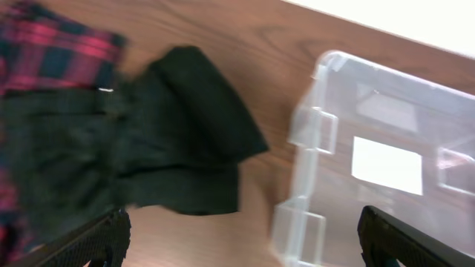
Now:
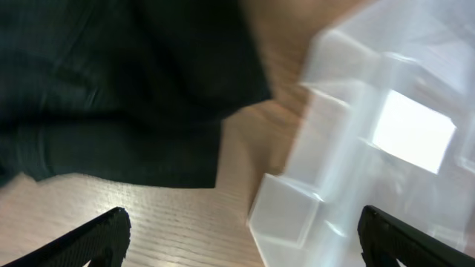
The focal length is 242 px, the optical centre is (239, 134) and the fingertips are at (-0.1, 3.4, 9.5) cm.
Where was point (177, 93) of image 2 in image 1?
[208, 149]
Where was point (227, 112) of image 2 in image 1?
[239, 158]
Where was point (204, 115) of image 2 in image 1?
[225, 161]
